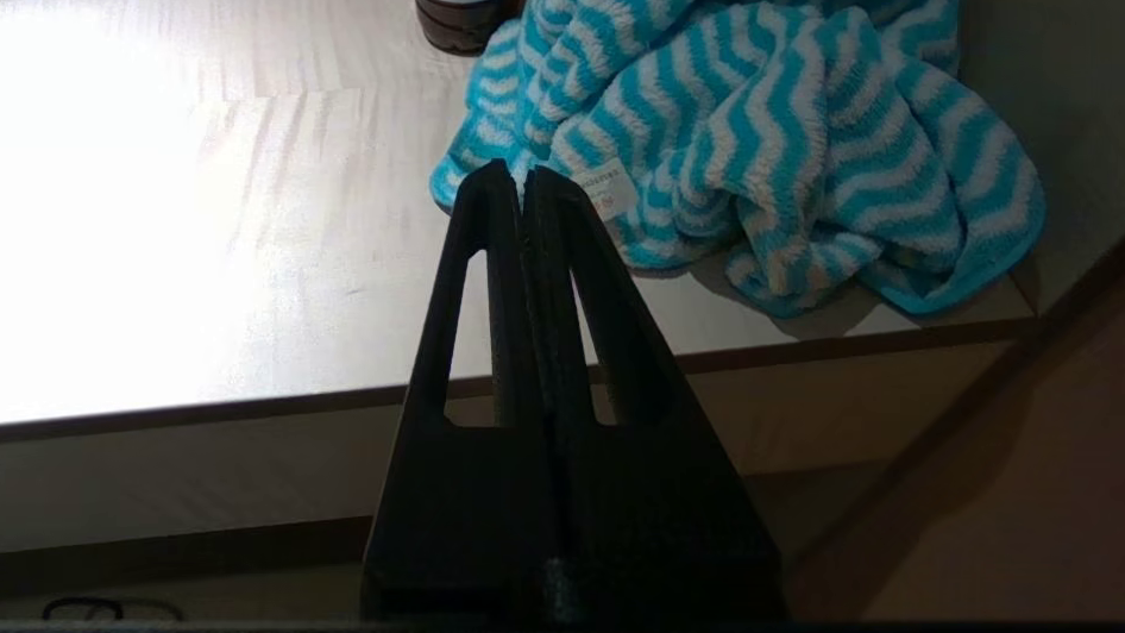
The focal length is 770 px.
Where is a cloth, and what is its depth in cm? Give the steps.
Location: (718, 76)
Edges: (524, 13), (1039, 180)
Size in pixels = √((1039 − 524)² + (180 − 13)²) = 541 px
True size ≈ 24.0 cm
Depth = focal length × true size ÷ size in pixels = 770 × 24.0 ÷ 541 = 34.2 cm
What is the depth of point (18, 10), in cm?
53.2
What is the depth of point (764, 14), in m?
0.34
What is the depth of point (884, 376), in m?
0.39
